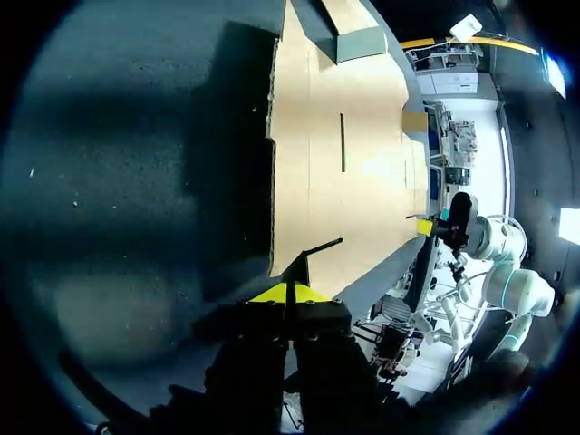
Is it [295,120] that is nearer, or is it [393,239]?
[295,120]

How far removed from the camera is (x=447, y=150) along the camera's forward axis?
2.977m

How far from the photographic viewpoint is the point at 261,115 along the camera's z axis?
8.1cm

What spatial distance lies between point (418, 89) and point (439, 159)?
3873mm

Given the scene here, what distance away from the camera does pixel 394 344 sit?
4.852 feet

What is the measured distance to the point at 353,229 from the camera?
138 mm

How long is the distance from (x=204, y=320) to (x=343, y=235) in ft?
0.332

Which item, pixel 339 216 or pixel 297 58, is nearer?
pixel 297 58

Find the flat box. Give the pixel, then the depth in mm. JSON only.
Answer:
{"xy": [344, 163], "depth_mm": 124}

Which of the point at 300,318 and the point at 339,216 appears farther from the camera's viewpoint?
the point at 339,216

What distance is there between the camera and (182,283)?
0.063 meters

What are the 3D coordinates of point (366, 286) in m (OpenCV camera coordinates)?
(0.083, 0.082, 0.189)

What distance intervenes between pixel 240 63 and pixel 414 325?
2116mm

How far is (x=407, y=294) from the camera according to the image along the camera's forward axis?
113.4 cm

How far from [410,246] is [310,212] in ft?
1.148

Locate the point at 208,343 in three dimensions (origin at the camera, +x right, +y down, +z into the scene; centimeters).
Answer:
(-4.0, 6.3, 7.1)

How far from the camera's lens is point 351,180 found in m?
0.131

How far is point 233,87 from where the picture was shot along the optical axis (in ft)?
0.226
